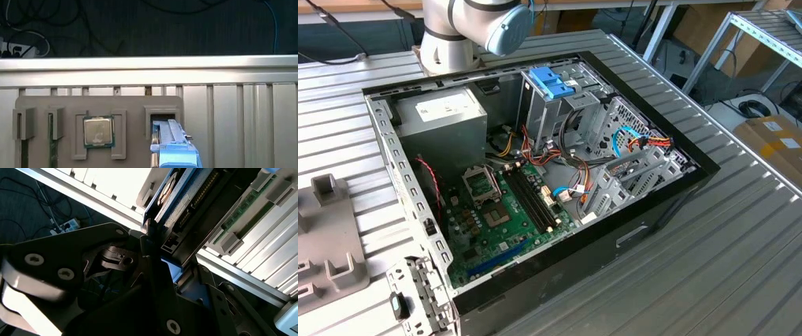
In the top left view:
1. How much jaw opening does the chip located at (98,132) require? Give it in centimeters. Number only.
3.4
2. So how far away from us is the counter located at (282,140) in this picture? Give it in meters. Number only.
0.352
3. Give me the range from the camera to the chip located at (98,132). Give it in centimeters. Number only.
32.2
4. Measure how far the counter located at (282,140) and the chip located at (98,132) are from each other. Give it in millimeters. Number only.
236
